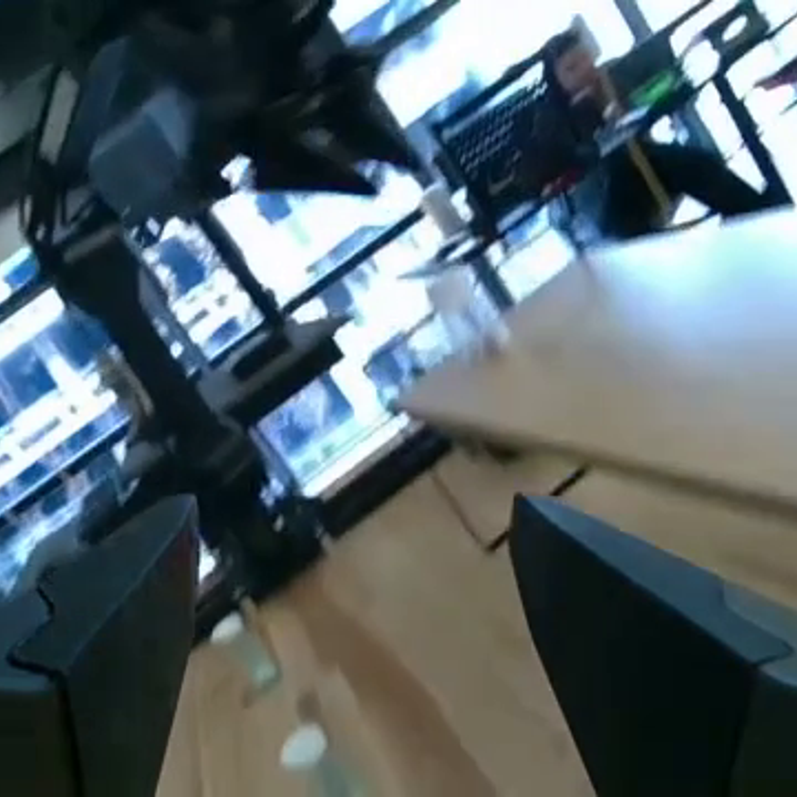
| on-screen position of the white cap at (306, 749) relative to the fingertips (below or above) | Below |
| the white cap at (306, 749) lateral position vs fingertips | Left by 0.007 m |
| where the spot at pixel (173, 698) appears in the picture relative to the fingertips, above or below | Below |
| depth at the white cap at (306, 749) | 0.390 m |
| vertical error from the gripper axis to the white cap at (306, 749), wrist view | Down by 0.259 m |
